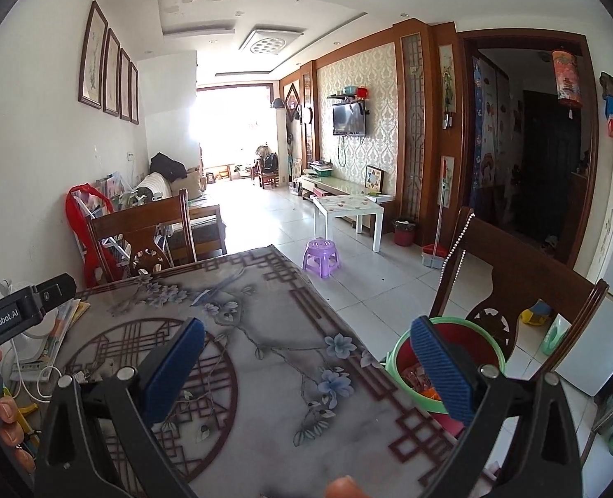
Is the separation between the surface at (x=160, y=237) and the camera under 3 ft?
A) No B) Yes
A
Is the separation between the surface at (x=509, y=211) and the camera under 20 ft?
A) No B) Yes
B
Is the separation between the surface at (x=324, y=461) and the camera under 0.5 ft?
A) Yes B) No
B
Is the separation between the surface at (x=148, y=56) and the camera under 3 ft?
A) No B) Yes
A
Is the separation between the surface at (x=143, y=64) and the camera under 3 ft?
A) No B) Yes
A
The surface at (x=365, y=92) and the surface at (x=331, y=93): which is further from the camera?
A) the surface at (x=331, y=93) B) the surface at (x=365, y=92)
A
